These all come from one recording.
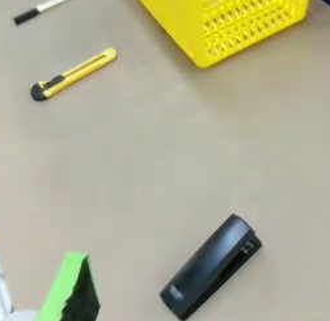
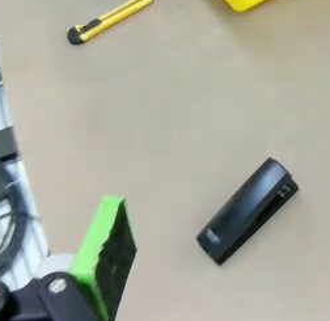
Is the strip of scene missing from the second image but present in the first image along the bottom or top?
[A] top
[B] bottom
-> [A] top
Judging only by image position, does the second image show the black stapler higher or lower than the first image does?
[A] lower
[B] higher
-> [B] higher
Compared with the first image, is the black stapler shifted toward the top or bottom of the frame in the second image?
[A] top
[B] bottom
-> [A] top
